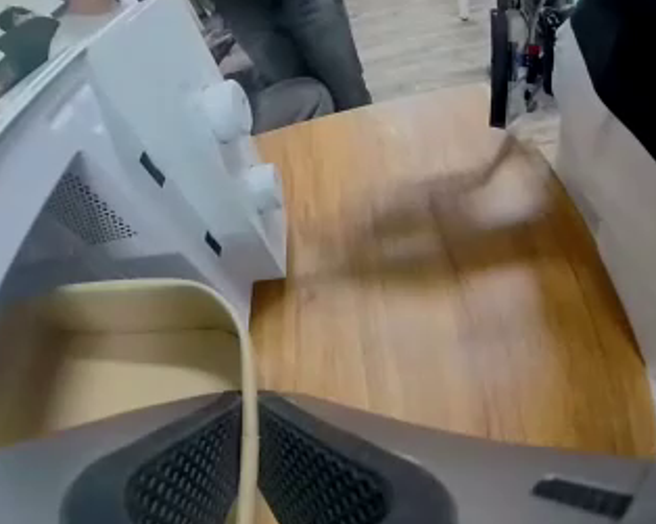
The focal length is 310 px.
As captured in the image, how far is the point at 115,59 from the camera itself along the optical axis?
11.5 centimetres

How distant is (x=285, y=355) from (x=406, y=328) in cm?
10.7

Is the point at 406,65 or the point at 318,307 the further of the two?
the point at 406,65

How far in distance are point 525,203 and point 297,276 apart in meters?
0.240

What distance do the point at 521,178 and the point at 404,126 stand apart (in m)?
0.157

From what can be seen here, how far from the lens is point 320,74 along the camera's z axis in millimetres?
812

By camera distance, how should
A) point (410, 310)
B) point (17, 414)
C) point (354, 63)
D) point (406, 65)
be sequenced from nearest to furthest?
point (17, 414), point (410, 310), point (354, 63), point (406, 65)

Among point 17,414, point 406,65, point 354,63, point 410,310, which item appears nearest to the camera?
point 17,414

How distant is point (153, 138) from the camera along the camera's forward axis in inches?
6.08

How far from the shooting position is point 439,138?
373mm

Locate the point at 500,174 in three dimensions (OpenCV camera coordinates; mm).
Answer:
(188, -90, 329)

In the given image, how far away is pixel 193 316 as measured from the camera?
0.137 m

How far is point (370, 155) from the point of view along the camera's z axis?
382 millimetres

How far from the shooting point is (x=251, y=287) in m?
0.318

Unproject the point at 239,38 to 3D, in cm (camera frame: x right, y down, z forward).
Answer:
(-21.9, -62.8, 73.7)

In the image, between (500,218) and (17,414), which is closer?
(17,414)

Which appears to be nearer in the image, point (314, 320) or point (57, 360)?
point (57, 360)

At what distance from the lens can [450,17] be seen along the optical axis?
6.302ft

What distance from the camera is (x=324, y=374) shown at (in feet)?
0.860

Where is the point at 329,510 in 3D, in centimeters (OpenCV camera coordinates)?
(0.3, 6.3, 7.0)

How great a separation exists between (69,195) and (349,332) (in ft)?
0.775

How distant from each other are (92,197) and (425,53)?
2162 mm

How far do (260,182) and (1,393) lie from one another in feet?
0.735
